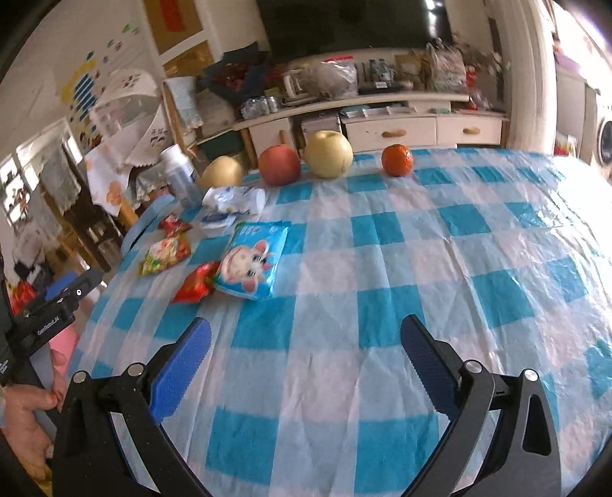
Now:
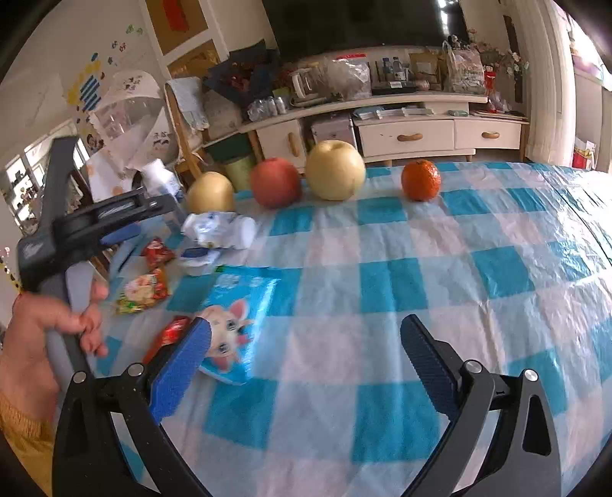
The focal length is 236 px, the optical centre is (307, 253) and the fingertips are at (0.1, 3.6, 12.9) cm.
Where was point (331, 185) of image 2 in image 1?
[326, 165]
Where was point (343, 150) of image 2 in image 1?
[335, 137]
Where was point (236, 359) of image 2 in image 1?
[261, 280]
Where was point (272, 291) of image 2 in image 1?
[285, 235]
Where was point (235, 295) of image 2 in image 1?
[257, 238]
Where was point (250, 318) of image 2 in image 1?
[271, 252]
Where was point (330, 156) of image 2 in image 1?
[325, 141]
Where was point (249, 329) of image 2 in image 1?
[271, 259]
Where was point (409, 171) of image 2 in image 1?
[388, 153]
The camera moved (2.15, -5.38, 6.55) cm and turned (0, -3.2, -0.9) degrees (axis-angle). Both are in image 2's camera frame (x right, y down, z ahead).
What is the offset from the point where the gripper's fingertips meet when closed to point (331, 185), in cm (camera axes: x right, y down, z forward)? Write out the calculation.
Match in image 1: (326, 165)
Lens distortion: too large to triangulate
Depth by eye ≈ 28.2 cm
Right of the camera ≈ 2.9 cm
Down from the camera ≈ -8.3 cm
From the fingertips = (right, down, depth) - fingertips = (2.9, -8.3, 28.2) - (0.1, 3.6, 12.9) = (2.8, -11.9, 15.3) cm
Would the fingertips close on that exact spot? no
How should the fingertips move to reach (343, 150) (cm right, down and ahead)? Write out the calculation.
Match in image 1: (335, 137)
Lens distortion: too large to triangulate
Depth by eye ≈ 26.7 cm
Right of the camera ≈ 4.3 cm
Down from the camera ≈ -12.5 cm
From the fingertips = (right, down, depth) - fingertips = (4.3, -12.5, 26.7) - (0.1, 3.6, 12.9) = (4.2, -16.1, 13.8) cm
Would the fingertips close on that exact spot? no
